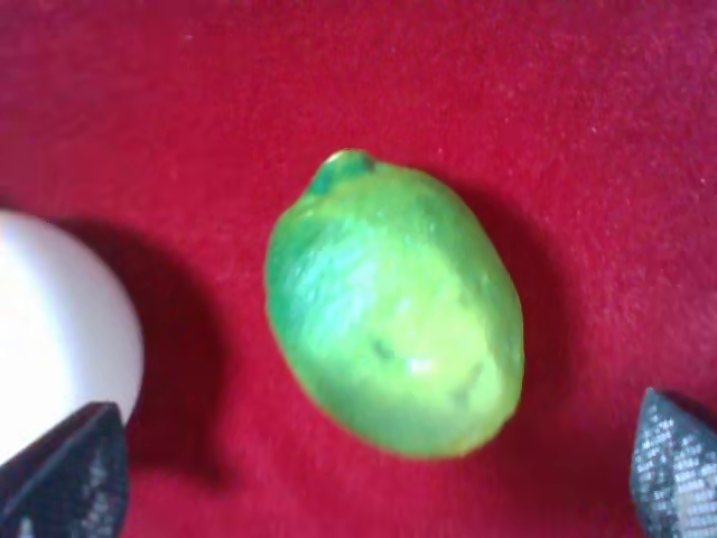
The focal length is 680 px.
Where along the depth axis is the point at (576, 63), counting from the camera? Measure in inches.
=> roughly 7.9 in
Where along the depth axis is the point at (182, 475), counting from the camera? Measure in inches.
=> roughly 9.2 in
Where along the depth axis is the fruit at (394, 306), counting from the camera? Measure in inches.
=> roughly 6.1 in
Where along the depth axis is the point at (531, 300), counting from the camera? Measure in inches.
=> roughly 8.4 in
Where along the depth axis is the point at (184, 316), counting from the camera? Measure in inches.
=> roughly 8.8 in
Where along the depth axis is the point at (29, 28), counting from the camera? Measure in inches.
=> roughly 8.4 in
